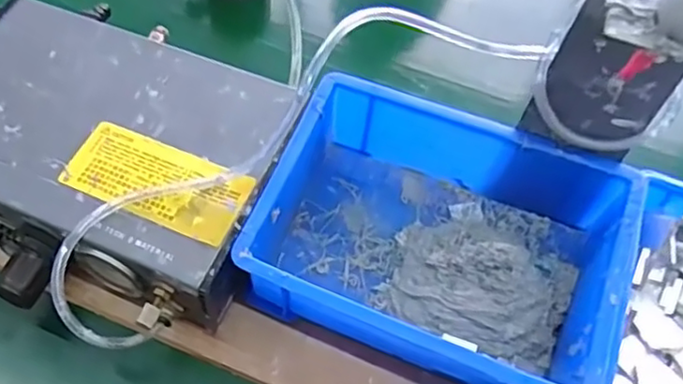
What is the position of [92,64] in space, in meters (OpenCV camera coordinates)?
(-0.165, -0.085, 0.410)

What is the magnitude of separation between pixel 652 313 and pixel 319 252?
0.192 meters

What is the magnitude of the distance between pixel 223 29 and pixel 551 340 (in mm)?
375

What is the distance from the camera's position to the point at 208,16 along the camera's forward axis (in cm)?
57.3

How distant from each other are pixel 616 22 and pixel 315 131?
0.188m

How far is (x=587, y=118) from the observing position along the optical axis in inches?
14.75

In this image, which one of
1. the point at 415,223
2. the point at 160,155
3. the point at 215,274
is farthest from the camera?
the point at 415,223

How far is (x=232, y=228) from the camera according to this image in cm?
35.0

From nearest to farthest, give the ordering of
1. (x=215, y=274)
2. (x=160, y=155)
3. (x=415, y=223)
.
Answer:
(x=215, y=274) → (x=160, y=155) → (x=415, y=223)

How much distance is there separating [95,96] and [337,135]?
164mm

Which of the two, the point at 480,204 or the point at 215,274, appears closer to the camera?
the point at 215,274

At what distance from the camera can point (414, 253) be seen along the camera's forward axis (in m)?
0.408

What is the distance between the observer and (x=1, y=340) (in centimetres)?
37.4

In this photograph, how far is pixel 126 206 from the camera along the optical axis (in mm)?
352

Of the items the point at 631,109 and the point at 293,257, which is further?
the point at 293,257

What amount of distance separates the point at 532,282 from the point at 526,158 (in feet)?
0.245

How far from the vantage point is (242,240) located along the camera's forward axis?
0.347 meters

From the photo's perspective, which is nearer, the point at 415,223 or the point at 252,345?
the point at 252,345

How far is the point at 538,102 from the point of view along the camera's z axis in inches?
14.63

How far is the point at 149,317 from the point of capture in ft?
1.101

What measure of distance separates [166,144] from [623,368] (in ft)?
0.935

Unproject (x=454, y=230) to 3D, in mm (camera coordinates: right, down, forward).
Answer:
(69, 25, 409)

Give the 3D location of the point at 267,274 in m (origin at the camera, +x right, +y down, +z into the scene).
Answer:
(-0.040, 0.045, 0.340)
